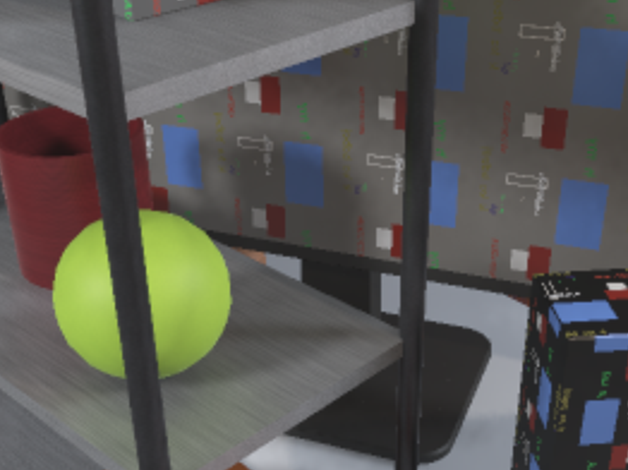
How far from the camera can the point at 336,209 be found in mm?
700

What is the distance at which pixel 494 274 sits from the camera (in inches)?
26.64

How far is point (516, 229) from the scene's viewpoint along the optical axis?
2.152ft

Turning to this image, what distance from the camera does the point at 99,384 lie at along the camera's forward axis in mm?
467

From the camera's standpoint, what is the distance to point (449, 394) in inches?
28.67

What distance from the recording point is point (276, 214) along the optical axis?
2.365ft

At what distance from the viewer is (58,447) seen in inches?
26.93

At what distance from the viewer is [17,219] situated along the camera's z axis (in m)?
0.536
